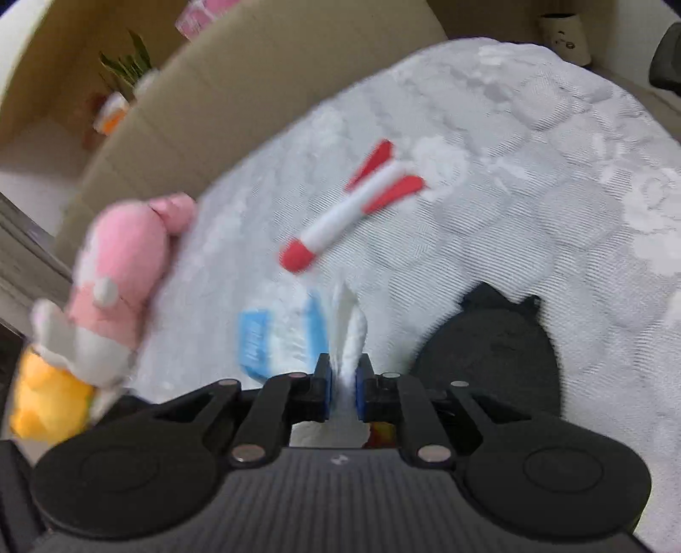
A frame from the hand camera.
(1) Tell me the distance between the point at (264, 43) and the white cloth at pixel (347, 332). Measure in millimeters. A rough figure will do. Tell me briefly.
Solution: Estimated: 724 millimeters.
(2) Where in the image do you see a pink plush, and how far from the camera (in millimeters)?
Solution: (115, 290), 459 millimeters
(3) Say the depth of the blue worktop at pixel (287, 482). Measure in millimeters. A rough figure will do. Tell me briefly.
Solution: I can't spot any blue worktop.
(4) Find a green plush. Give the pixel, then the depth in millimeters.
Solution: I can't answer that: there isn't a green plush in the photo.
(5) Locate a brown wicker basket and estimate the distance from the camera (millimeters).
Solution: I can't answer that: there isn't a brown wicker basket in the photo.
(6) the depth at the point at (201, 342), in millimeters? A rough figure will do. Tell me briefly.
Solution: It's 419 millimeters away.
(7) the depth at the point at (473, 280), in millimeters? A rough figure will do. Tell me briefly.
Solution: It's 236 millimeters away.
